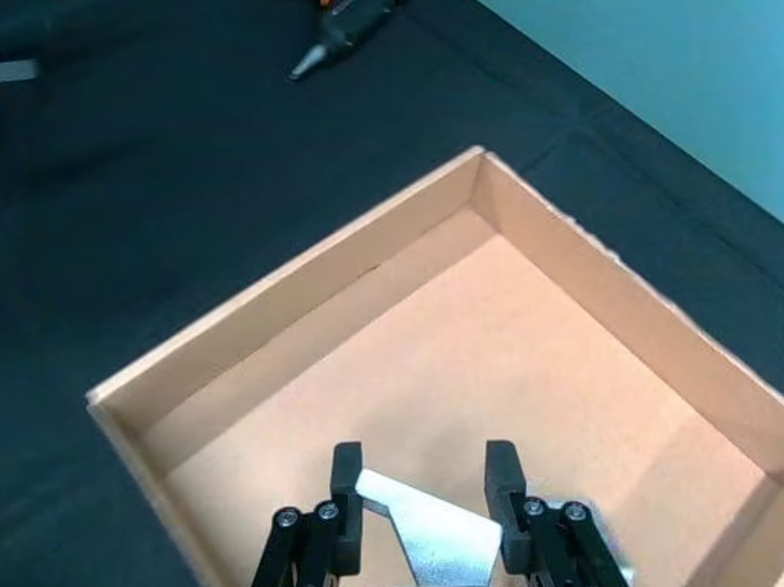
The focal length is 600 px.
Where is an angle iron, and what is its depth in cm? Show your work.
Pixel: (420, 532)
Edges: (409, 565), (437, 497)
Span in the image = sqrt((437 - 409)^2 + (565 - 497)^2) = 74 px
True span: about 1.6 cm
Depth = focal length * true span / span in the image = 600 * 1.6 / 74 = 13.0 cm
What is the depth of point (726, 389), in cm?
25.0
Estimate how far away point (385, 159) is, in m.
0.337
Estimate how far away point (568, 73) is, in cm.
38.8
